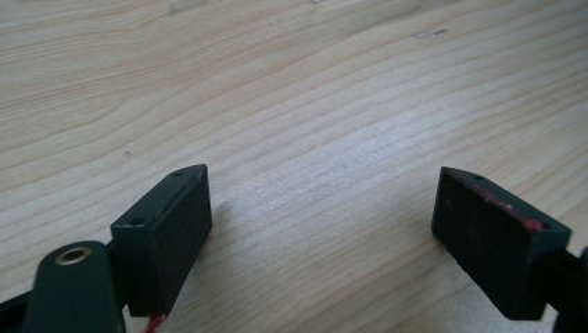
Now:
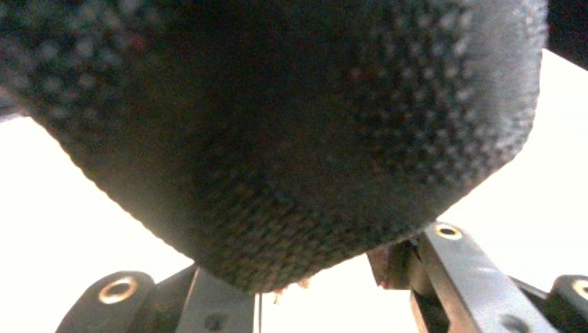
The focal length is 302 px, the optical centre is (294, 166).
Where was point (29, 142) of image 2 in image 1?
out of view
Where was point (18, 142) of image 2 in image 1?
out of view
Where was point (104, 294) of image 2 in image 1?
on the gripper
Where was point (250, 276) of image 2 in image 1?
moved
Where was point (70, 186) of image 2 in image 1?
out of view
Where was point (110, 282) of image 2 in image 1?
on the gripper
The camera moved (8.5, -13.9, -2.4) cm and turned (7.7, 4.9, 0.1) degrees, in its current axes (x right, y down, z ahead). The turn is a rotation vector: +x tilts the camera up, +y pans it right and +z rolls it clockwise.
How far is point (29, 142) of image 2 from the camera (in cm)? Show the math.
In image 1: out of view, so can't triangulate
Depth ≈ 33.1 cm
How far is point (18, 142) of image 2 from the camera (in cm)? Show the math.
In image 1: out of view, so can't triangulate
Depth ≈ 32.4 cm
